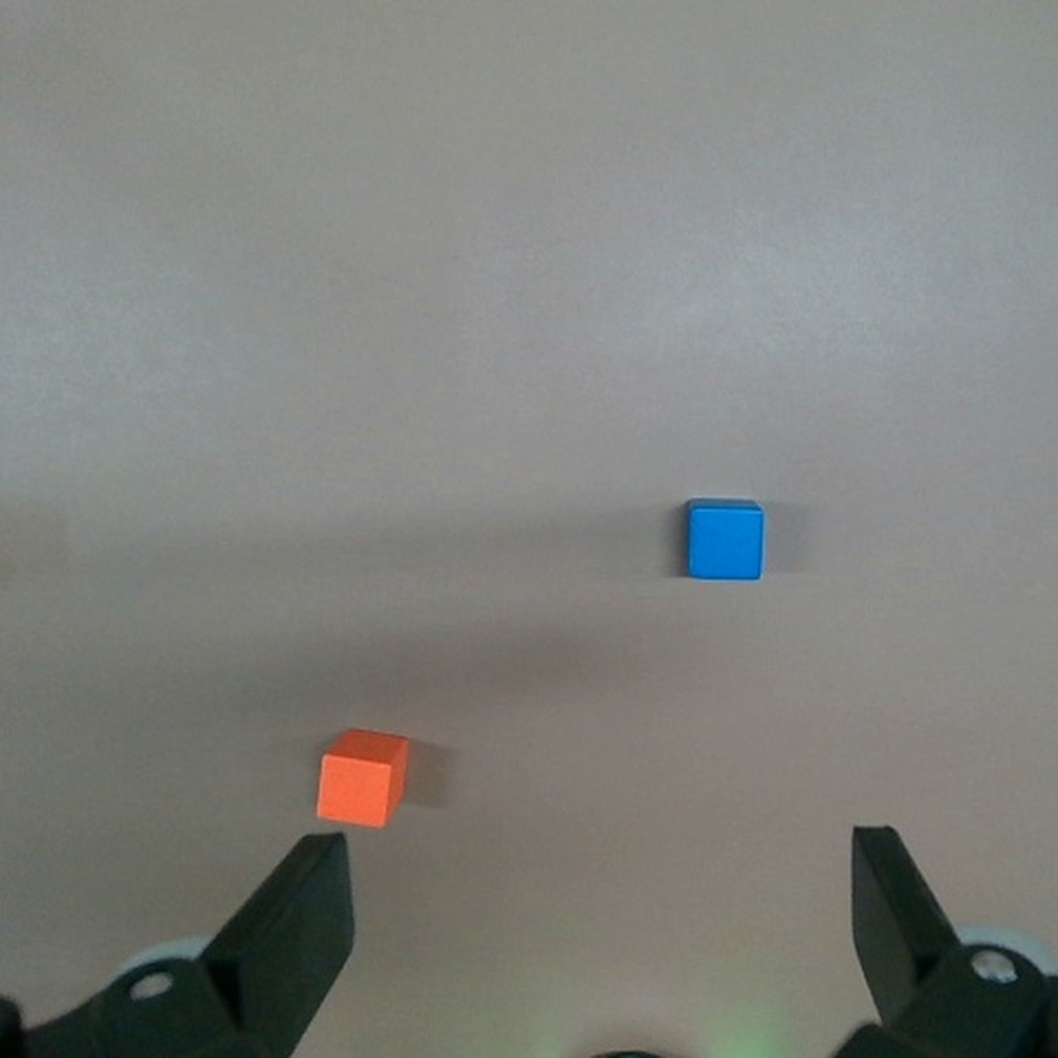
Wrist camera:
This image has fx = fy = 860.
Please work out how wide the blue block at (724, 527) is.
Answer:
The width of the blue block at (724, 527) is 0.050 meters.
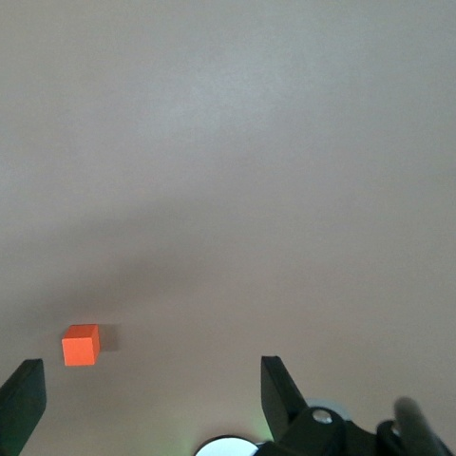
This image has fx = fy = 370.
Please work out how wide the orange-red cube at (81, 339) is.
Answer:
The width of the orange-red cube at (81, 339) is 0.060 meters.
